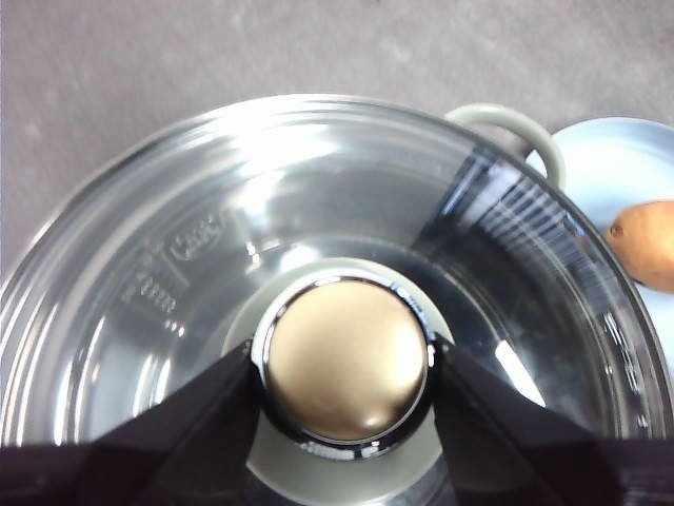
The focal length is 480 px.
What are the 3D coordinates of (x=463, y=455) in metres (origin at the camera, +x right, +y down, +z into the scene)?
(0.025, 0.042, 0.099)

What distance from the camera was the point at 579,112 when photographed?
0.39 m

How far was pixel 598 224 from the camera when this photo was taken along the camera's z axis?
0.34 m

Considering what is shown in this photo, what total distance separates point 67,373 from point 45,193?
0.23m

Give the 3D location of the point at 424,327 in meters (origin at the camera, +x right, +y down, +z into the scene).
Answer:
(0.018, 0.017, 0.110)

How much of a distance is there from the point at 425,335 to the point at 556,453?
4.8cm

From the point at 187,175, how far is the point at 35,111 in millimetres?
274

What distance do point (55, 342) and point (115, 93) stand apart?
0.913ft

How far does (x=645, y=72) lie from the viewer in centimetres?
40.8

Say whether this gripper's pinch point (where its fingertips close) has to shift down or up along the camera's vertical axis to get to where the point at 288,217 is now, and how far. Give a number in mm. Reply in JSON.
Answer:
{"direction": "up", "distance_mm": 42}

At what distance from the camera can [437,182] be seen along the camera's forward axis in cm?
19.3

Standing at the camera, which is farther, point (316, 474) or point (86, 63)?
point (86, 63)

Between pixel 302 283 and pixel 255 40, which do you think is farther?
pixel 255 40

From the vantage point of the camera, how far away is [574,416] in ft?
0.57

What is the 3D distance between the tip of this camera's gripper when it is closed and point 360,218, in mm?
80

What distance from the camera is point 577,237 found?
0.18 metres

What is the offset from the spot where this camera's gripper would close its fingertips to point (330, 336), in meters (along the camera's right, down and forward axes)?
(-0.003, -0.009, -0.028)

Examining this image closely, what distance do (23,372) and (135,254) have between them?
52 mm

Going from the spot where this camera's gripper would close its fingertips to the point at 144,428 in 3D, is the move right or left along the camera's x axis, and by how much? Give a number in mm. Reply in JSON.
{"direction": "left", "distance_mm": 35}

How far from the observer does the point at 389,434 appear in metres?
0.10

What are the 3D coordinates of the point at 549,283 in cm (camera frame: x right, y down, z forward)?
(7.8, 1.1, 18.4)

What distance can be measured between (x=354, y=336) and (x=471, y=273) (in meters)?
0.10

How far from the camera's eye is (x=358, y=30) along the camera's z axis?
1.351 ft

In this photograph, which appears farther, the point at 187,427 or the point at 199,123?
the point at 199,123

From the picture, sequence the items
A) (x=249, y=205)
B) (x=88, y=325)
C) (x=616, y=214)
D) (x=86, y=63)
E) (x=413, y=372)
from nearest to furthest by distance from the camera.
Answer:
(x=413, y=372) < (x=88, y=325) < (x=249, y=205) < (x=616, y=214) < (x=86, y=63)

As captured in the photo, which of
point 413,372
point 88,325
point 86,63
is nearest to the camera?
point 413,372

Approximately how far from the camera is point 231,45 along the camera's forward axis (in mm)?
399
